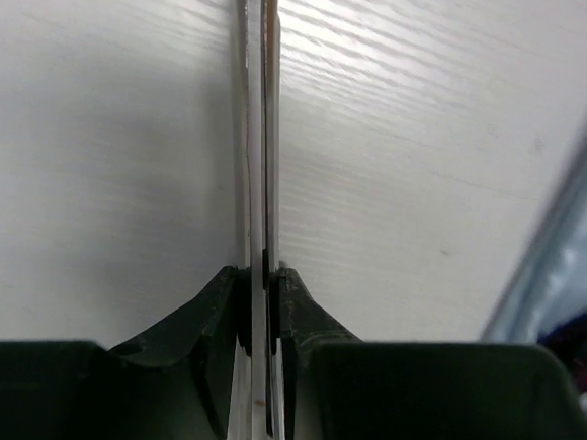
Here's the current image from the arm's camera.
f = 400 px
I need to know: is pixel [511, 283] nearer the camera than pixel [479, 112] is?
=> No
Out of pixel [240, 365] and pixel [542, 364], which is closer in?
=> Pixel [542, 364]
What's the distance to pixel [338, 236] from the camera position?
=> 0.15 meters
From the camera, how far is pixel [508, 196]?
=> 0.16 meters
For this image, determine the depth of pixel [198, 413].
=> 0.07 meters
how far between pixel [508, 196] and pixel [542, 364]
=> 0.14 meters
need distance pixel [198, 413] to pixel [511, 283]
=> 0.15 meters
